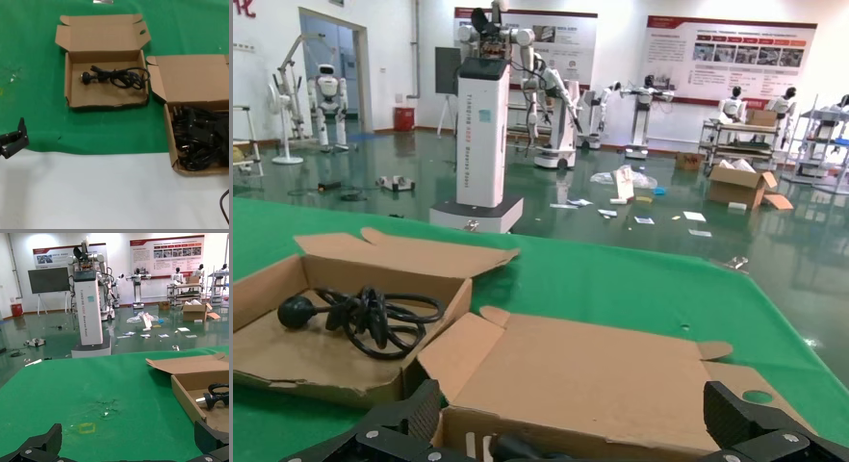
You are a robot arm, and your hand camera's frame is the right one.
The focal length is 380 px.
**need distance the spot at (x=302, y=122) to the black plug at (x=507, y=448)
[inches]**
244.5 inches

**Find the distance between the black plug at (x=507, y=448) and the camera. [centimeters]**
25.6 centimeters

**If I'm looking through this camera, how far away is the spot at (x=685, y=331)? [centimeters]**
50.6 centimeters

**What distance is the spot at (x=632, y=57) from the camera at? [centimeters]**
654.4 centimeters

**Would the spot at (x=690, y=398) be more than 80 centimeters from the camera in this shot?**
No

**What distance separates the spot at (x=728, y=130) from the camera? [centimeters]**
570.4 centimeters

